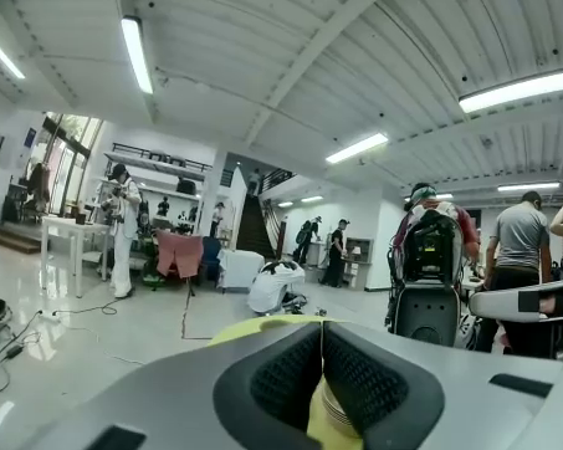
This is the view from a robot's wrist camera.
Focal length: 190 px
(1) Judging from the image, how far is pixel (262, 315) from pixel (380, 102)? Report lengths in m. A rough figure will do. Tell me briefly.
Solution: approx 3.3 m
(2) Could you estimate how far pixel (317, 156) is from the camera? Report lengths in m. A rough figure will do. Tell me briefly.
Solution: Looks like 4.1 m.
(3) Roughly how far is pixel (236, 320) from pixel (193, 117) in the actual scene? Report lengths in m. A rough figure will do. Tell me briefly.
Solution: 3.6 m
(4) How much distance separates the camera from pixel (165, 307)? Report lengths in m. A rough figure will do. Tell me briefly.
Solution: The camera is 2.1 m from pixel (165, 307).
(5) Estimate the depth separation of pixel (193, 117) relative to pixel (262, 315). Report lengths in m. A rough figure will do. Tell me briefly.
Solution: Depth difference is 1.0 m.
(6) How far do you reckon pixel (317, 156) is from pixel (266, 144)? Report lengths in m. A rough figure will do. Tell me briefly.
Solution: Approximately 1.2 m.
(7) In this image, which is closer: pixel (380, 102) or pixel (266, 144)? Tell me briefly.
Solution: I'd say pixel (380, 102).
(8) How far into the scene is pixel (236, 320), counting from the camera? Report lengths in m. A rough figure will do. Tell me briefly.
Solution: Maybe 2.1 m.
